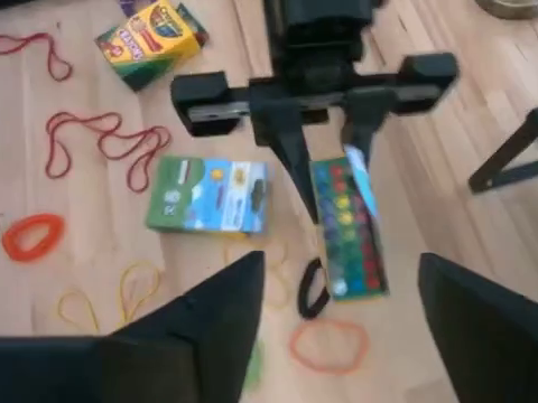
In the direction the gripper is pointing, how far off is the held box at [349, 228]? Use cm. around 9.9 cm
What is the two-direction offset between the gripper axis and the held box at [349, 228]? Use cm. right by 1.0 cm / down by 3.3 cm
